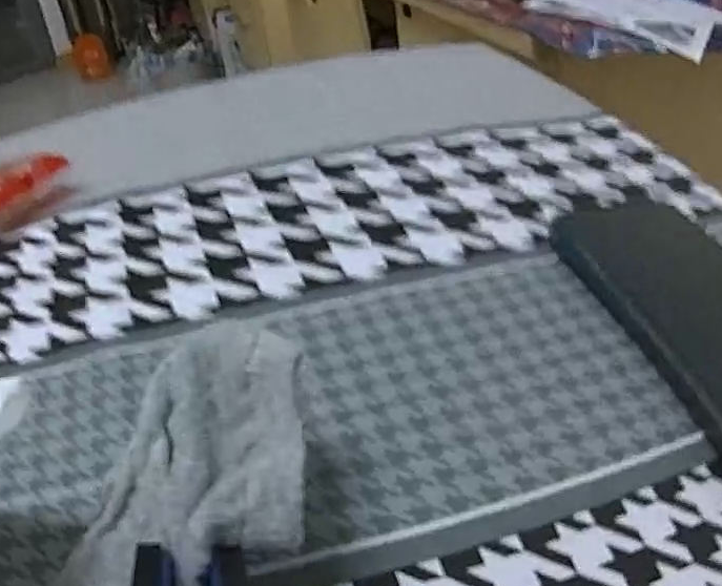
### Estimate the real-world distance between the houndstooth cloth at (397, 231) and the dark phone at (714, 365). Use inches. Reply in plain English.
The direct distance between the houndstooth cloth at (397, 231) and the dark phone at (714, 365) works out to 5.8 in.

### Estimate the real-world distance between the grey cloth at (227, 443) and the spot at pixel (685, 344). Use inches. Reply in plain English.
The direct distance between the grey cloth at (227, 443) and the spot at pixel (685, 344) works out to 6.5 in.

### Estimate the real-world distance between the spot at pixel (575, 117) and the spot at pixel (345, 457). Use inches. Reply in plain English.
The direct distance between the spot at pixel (575, 117) and the spot at pixel (345, 457) works out to 12.2 in.

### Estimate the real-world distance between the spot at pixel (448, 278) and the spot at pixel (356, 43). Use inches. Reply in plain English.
The direct distance between the spot at pixel (448, 278) and the spot at pixel (356, 43) works out to 32.5 in.

